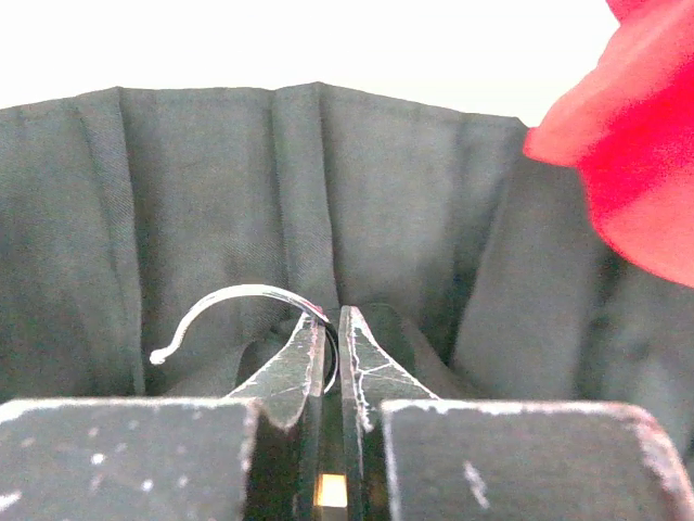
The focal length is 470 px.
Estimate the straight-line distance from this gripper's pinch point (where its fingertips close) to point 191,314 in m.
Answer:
0.11

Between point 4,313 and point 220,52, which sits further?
point 220,52

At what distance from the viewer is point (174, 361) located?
228 millimetres

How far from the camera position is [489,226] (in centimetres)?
25.1

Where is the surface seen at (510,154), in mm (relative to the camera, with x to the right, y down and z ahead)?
(87, -56, 250)

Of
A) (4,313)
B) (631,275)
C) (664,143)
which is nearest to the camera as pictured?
(664,143)

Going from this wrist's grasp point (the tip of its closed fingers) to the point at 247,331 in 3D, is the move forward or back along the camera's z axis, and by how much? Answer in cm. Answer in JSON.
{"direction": "forward", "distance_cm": 8.4}

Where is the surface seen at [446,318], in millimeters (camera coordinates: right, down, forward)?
(52, 31, 250)

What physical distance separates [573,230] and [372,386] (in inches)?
8.17

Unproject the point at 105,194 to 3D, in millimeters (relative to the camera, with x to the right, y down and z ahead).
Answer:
(-115, -31, 221)

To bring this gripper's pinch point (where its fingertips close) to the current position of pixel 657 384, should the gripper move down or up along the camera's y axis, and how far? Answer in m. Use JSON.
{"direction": "down", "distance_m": 0.050}

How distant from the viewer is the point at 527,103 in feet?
0.84

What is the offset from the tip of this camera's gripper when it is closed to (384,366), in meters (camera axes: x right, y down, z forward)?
(0.012, 0.004, -0.055)

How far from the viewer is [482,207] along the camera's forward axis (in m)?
0.25

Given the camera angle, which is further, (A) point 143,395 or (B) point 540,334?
(B) point 540,334

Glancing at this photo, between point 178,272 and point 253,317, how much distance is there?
1.68 inches

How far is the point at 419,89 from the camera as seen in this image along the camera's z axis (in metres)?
0.25

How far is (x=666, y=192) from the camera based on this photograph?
0.511 ft

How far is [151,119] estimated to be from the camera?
227 millimetres

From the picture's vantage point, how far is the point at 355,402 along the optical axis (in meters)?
0.07

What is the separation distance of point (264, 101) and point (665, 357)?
25.4 cm

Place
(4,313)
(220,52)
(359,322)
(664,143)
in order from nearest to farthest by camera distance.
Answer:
(359,322) < (664,143) < (4,313) < (220,52)

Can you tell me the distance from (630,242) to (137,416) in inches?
7.41

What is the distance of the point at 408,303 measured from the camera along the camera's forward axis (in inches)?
9.71

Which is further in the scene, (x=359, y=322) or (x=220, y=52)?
(x=220, y=52)

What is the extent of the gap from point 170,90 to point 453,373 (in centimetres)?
19.8

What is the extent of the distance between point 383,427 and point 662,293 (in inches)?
10.97
